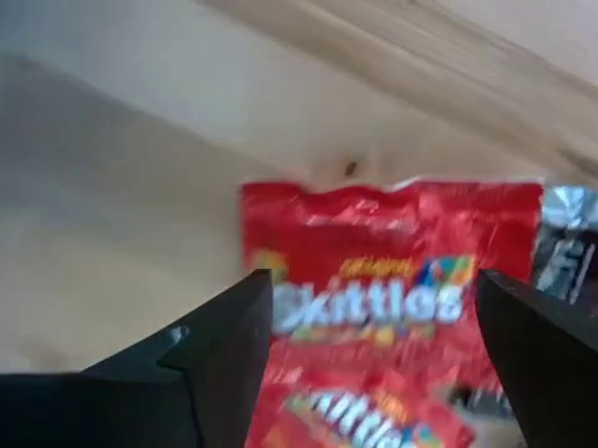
Query: Suppose this picture is shown in an ordinary, unmirrored preview. Does the dark bar appear on the right or left side of the red packet at (393, 299)?
Result: Right.
Query: Turn this photo upside down. Is the dark bar then to the left or right of the gripper?
Result: Left.
Query: To fix the centring error on the red packet at (393, 299), should the camera be rotated right or left?
Result: Right.
